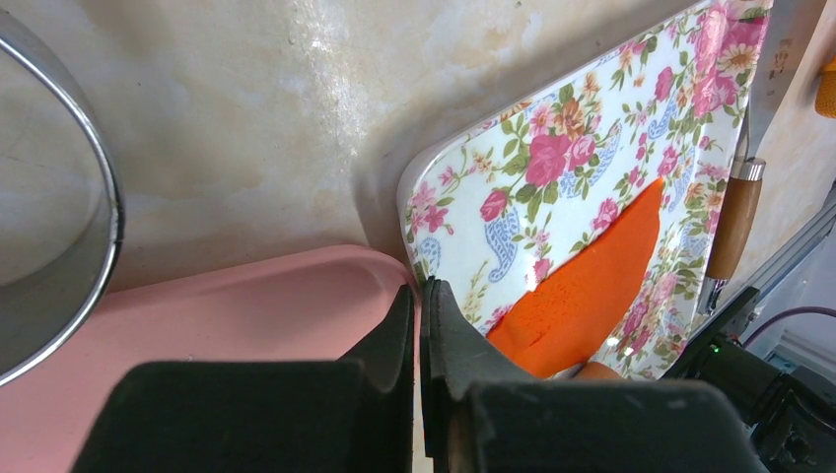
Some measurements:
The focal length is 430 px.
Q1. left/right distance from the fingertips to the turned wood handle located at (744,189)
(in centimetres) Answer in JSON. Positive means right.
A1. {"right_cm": 21.6}

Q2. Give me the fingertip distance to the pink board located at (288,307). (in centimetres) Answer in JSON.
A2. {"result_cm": 4.6}

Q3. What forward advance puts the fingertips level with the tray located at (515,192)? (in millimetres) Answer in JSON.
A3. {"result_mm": 44}

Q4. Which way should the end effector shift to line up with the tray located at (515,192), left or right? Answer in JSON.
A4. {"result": "right"}

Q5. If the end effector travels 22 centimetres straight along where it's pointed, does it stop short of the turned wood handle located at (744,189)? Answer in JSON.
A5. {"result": false}

